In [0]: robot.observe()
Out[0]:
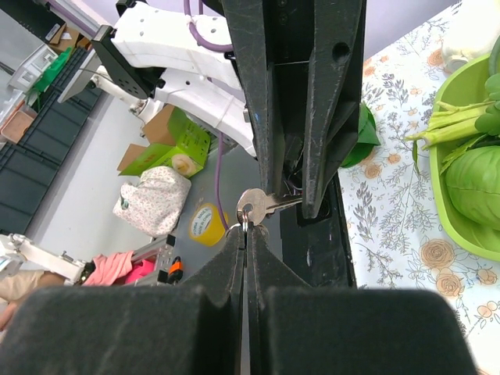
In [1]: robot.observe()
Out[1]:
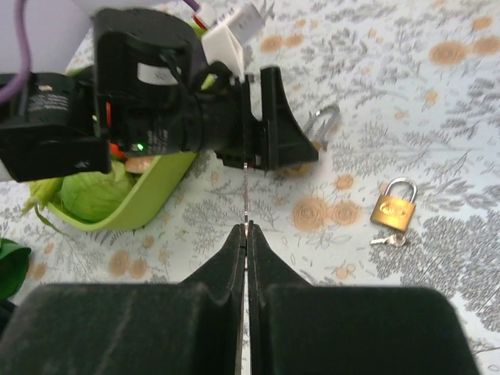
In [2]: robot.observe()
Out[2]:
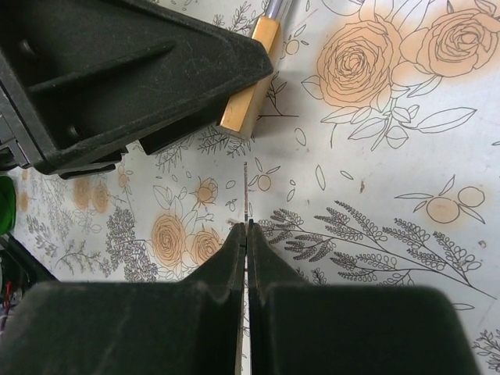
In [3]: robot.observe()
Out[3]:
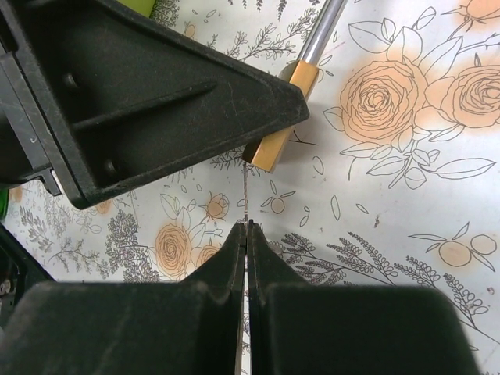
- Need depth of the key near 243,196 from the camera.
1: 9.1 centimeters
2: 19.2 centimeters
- 2
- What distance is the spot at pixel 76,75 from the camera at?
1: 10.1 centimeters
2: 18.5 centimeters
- 1
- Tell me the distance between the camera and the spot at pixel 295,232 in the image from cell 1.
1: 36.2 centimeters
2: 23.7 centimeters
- 1
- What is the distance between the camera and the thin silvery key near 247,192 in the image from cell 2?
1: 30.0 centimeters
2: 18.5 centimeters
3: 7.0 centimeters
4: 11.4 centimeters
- 2
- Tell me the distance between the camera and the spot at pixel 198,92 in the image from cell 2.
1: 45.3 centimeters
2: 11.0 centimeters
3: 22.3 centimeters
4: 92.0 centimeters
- 2
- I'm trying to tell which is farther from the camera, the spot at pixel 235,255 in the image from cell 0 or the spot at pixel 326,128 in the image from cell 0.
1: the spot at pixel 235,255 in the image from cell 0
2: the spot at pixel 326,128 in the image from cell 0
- 2
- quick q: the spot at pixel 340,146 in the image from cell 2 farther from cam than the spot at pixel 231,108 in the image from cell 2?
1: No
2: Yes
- 2
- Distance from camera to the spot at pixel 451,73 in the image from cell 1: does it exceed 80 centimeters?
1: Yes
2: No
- 2
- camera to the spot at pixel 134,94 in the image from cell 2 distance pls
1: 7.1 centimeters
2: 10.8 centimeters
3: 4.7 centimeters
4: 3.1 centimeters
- 2
